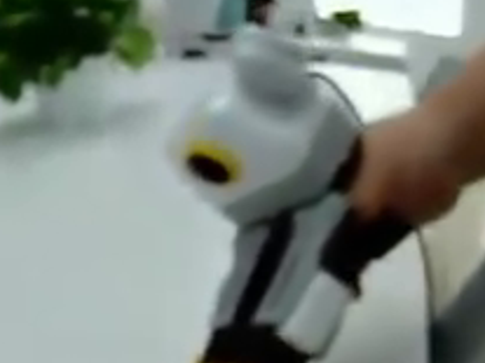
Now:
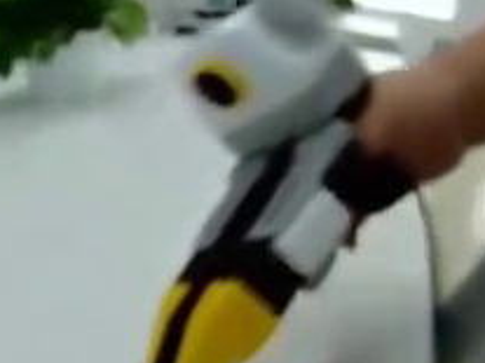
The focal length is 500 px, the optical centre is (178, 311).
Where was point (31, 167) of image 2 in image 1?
[40, 190]
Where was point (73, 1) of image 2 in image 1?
[80, 26]
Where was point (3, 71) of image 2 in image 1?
[12, 96]
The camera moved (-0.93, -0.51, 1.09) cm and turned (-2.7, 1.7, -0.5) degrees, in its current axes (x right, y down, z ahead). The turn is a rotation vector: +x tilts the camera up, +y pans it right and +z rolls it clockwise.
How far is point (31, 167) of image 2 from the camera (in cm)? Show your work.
In image 1: (40, 190)
Lens distortion: too large to triangulate
Depth by eye ≈ 55.3 cm
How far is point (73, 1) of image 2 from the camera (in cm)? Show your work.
In image 1: (80, 26)
Lens distortion: too large to triangulate
Depth by eye ≈ 66.8 cm
